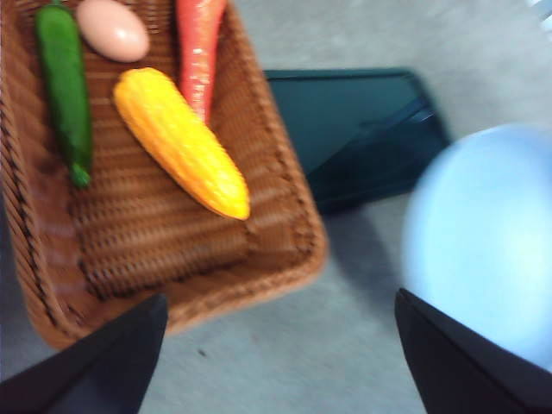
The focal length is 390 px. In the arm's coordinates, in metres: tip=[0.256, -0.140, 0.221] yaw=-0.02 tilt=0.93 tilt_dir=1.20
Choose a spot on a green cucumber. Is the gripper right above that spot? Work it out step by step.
Green cucumber: pixel (65, 86)
Going straight down, the gripper lands at: (171, 369)
Offset right in the picture ≈ -0.109 m
Offset up in the picture ≈ 0.183 m
Picture right, in the arm's axes = (cos(yaw), sin(yaw)) = (cos(-0.02), sin(-0.02)) = (1.000, -0.020)
Picture up, in the arm's axes = (-sin(yaw), cos(yaw)) = (0.020, 1.000)
Move = offset right × picture right + offset up × picture up = -0.109 × (1.000, -0.020) + 0.183 × (0.020, 1.000) = (-0.105, 0.185) m
New position = tip + move = (0.256, -0.140) + (-0.105, 0.185) = (0.151, 0.045) m
Length of the move = √((-0.105)² + 0.185²) = 0.213 m
Lined up (within 0.02 m)? 0.213 ≥ 0.02, so no
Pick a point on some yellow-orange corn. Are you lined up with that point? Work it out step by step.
Yellow-orange corn: pixel (181, 142)
Going straight down, the gripper lands at: (171, 369)
Offset right in the picture ≈ -0.023 m (measured parallel to the ground, though from here the point appears right of the landing spot)
Offset up in the picture ≈ 0.149 m
Picture right, in the arm's axes = (cos(yaw), sin(yaw)) = (cos(-0.02), sin(-0.02)) = (1.000, -0.020)
Picture up, in the arm's axes = (-sin(yaw), cos(yaw)) = (0.020, 1.000)
Move = offset right × picture right + offset up × picture up = -0.023 × (1.000, -0.020) + 0.149 × (0.020, 1.000) = (-0.020, 0.149) m
New position = tip + move = (0.256, -0.140) + (-0.020, 0.149) = (0.236, 0.009) m
Length of the move = √((-0.020)² + 0.149²) = 0.150 m
Lined up (within 0.02 m)? 0.150 ≥ 0.02, so no
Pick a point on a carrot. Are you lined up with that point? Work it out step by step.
Carrot: pixel (197, 52)
Going straight down, the gripper lands at: (171, 369)
Offset right in the picture ≈ -0.021 m (measured parallel to the ground, though from here the point appears right of the landing spot)
Offset up in the picture ≈ 0.242 m
Picture right, in the arm's axes = (cos(yaw), sin(yaw)) = (cos(-0.02), sin(-0.02)) = (1.000, -0.020)
Picture up, in the arm's axes = (-sin(yaw), cos(yaw)) = (0.020, 1.000)
Move = offset right × picture right + offset up × picture up = -0.021 × (1.000, -0.020) + 0.242 × (0.020, 1.000) = (-0.016, 0.242) m
New position = tip + move = (0.256, -0.140) + (-0.016, 0.242) = (0.240, 0.102) m
Length of the move = √((-0.016)² + 0.242²) = 0.243 m
Lined up (within 0.02 m)? 0.243 ≥ 0.02, so no
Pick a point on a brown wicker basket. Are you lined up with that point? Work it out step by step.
Brown wicker basket: pixel (276, 224)
Going straight down, the gripper lands at: (171, 369)
Offset right in the picture ≈ 0.064 m
Offset up in the picture ≈ 0.108 m
Picture right, in the arm's axes = (cos(yaw), sin(yaw)) = (cos(-0.02), sin(-0.02)) = (1.000, -0.020)
Picture up, in the arm's axes = (-sin(yaw), cos(yaw)) = (0.020, 1.000)
Move = offset right × picture right + offset up × picture up = 0.064 × (1.000, -0.020) + 0.108 × (0.020, 1.000) = (0.066, 0.107) m
New position = tip + move = (0.256, -0.140) + (0.066, 0.107) = (0.322, -0.033) m
Length of the move = √(0.066² + 0.107²) = 0.126 m
Lined up (within 0.02 m)? 0.126 ≥ 0.02, so no
